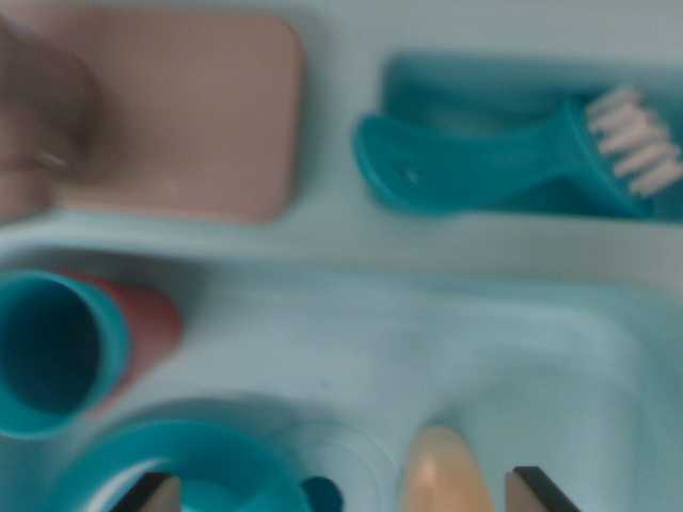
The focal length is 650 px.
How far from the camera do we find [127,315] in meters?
0.176

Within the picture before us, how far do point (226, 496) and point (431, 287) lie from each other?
94 mm

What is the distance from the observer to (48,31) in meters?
0.150

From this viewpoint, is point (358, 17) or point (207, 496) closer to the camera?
point (358, 17)

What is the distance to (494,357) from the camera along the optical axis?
0.739 ft

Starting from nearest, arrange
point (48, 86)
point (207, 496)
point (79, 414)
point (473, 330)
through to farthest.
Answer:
1. point (48, 86)
2. point (79, 414)
3. point (207, 496)
4. point (473, 330)

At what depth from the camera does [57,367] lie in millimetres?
199

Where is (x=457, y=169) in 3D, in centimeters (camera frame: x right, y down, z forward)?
(2.9, -2.4, 16.9)

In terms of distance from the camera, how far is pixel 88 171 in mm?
151

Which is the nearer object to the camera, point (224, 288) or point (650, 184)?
point (650, 184)

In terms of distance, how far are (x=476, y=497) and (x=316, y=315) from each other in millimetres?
85

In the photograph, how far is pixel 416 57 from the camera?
0.557ft

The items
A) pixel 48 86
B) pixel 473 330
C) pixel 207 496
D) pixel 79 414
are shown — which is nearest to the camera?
pixel 48 86

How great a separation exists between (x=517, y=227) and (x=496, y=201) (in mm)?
11

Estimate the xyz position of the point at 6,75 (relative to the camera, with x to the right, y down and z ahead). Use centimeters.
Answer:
(-6.1, -3.4, 11.8)

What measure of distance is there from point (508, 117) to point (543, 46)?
0.035 meters

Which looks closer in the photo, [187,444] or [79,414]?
[79,414]

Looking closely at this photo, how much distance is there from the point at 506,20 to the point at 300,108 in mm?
56

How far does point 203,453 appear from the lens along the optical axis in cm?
21.2

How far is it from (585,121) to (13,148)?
5.34 inches

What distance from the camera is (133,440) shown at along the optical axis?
0.219m

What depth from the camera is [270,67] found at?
0.150 meters

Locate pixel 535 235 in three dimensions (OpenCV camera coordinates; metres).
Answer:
(0.047, -0.007, 0.162)
